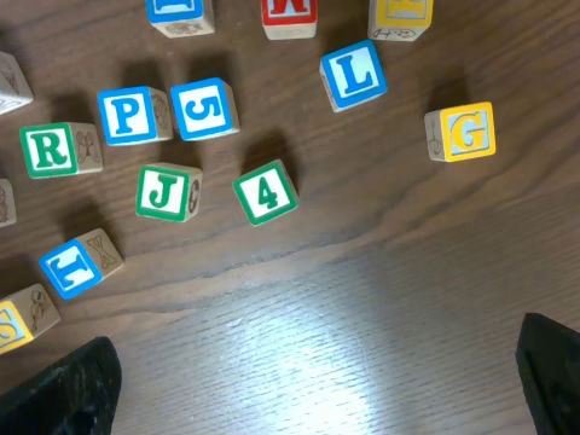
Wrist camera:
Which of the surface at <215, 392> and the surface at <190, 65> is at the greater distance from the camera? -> The surface at <215, 392>
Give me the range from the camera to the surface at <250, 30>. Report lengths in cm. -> 24.2 cm
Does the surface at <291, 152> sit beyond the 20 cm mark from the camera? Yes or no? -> Yes
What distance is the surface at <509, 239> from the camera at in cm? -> 26.0 cm
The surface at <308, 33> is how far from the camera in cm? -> 23.1 cm
